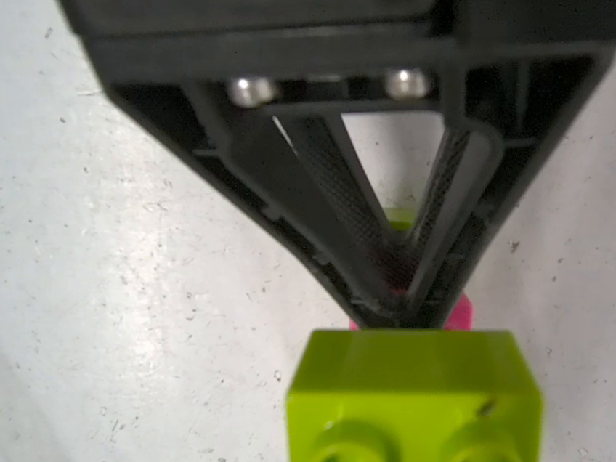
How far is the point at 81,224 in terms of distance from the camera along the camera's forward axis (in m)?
0.16

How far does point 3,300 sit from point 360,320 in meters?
0.12

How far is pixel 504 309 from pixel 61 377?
14.6 cm

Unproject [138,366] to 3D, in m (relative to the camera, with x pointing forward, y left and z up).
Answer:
(0.171, 0.053, -0.042)

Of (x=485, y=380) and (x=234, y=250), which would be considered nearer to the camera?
(x=485, y=380)

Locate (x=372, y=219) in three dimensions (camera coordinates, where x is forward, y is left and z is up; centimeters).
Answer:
(12.1, -1.7, 0.2)

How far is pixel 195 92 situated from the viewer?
0.227ft

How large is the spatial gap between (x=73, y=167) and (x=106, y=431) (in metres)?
0.08

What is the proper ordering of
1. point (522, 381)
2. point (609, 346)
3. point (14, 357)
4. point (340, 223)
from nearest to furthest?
point (522, 381)
point (340, 223)
point (609, 346)
point (14, 357)

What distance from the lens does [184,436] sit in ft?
0.57

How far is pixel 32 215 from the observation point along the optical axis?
0.17 metres

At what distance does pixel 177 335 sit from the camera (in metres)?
0.17

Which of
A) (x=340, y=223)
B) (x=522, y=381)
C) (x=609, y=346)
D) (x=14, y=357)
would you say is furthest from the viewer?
(x=14, y=357)

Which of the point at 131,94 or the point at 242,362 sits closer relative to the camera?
the point at 131,94

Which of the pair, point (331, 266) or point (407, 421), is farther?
point (331, 266)

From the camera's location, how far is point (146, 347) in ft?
0.56

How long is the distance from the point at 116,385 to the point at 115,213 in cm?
5.3

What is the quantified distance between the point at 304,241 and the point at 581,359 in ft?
0.39

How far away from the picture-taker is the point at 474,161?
72 millimetres

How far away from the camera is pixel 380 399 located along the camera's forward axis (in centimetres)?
6.0

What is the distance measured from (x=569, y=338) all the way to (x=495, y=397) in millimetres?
120

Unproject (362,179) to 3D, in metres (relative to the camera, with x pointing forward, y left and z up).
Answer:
(0.120, -0.014, 0.011)

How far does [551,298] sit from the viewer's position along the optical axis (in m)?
0.15
